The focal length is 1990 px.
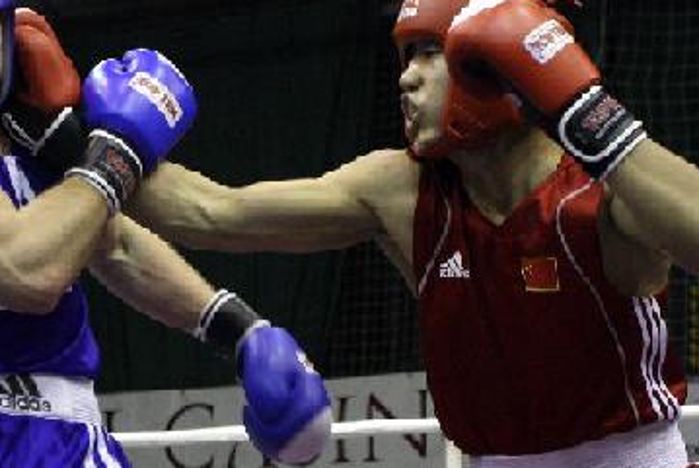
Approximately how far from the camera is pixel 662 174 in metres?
2.43

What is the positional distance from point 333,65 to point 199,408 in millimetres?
1728

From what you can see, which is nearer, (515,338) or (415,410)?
(515,338)

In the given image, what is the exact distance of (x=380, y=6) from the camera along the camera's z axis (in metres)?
9.10

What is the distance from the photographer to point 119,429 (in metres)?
8.68

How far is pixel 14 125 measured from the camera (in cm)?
264

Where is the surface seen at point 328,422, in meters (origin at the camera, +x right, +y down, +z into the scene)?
(-0.03, 0.24, 2.54)

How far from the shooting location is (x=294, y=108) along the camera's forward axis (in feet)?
29.9

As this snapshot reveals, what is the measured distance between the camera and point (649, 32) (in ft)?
27.3

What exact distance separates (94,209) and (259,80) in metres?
6.93

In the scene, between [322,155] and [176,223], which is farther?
[322,155]

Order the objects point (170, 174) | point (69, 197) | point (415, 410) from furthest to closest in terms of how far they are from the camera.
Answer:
point (415, 410)
point (170, 174)
point (69, 197)

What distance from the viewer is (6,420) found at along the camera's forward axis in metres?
2.43

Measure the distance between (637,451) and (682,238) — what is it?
1.17 feet

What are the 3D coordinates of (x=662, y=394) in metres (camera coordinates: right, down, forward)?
(0.42, 0.22, 2.66)

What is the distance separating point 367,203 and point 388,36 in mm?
6230

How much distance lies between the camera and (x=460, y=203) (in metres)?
2.75

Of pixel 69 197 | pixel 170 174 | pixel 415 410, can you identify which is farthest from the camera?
pixel 415 410

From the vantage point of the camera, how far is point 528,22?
2.51 m

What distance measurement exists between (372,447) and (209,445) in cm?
77

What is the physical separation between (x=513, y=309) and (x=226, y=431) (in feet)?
5.22

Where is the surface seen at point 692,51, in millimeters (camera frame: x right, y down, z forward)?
(1410, -749, 8216)
